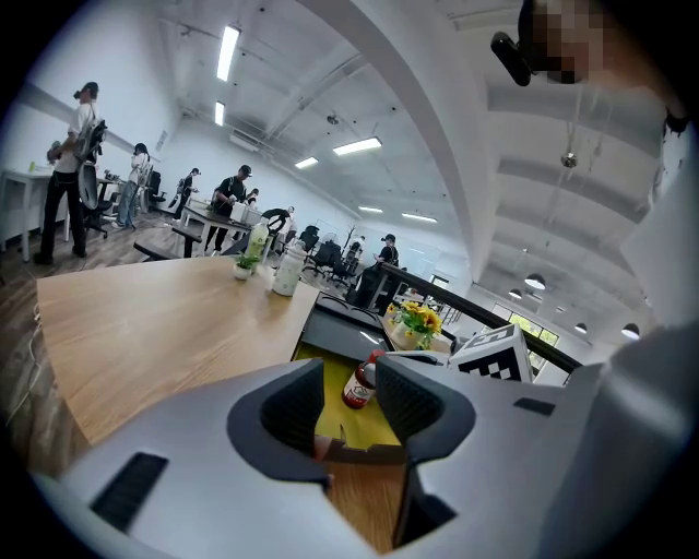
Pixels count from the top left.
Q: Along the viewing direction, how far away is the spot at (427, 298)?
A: The depth is 2.32 m.
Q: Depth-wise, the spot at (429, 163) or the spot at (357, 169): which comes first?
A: The spot at (429, 163), by the look of it.
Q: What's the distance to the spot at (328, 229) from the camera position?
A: Approximately 6.08 m.
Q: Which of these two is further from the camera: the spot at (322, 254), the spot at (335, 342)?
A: The spot at (322, 254) lies farther out.
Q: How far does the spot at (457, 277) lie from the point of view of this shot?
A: I'd say 4.78 m.
